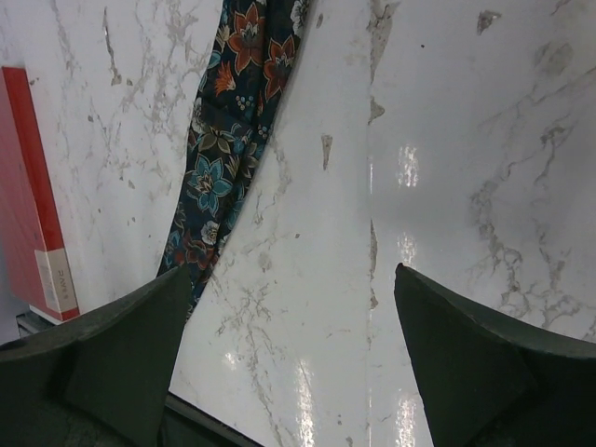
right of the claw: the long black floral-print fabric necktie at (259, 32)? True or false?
False
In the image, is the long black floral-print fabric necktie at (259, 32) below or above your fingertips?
Above
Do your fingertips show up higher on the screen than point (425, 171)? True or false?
False
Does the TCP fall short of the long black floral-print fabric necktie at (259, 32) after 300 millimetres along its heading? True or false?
False
